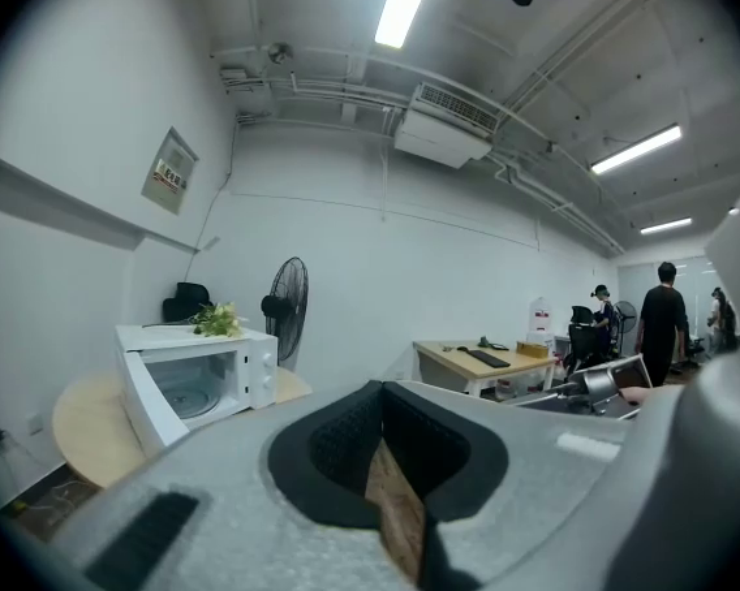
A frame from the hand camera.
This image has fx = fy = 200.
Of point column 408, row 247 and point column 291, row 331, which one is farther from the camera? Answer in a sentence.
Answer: That's point column 408, row 247.
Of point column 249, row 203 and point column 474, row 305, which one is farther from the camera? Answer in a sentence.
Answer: That's point column 474, row 305.
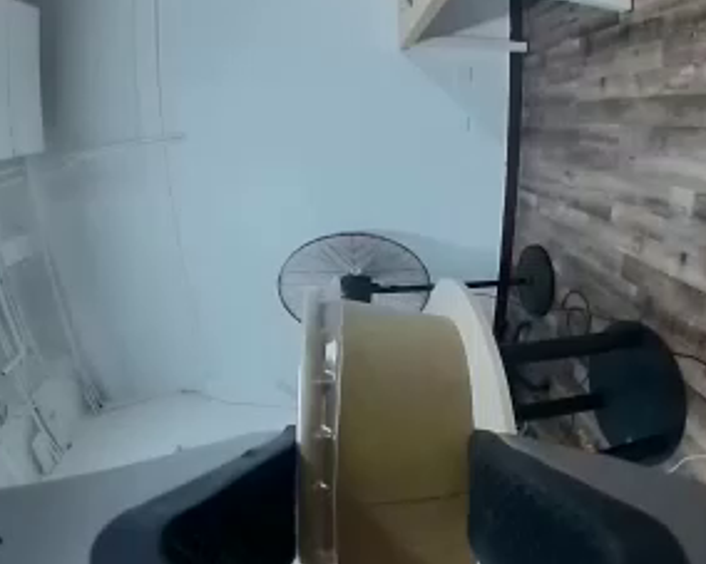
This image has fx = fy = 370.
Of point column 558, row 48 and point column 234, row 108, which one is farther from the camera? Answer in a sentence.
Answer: That's point column 234, row 108.
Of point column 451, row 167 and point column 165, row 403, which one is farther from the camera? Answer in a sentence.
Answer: That's point column 165, row 403.
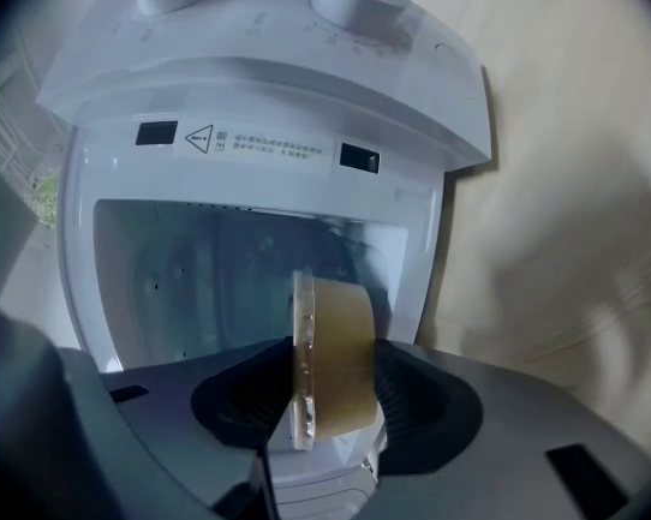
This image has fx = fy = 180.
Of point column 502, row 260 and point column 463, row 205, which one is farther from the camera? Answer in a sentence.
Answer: That's point column 463, row 205.
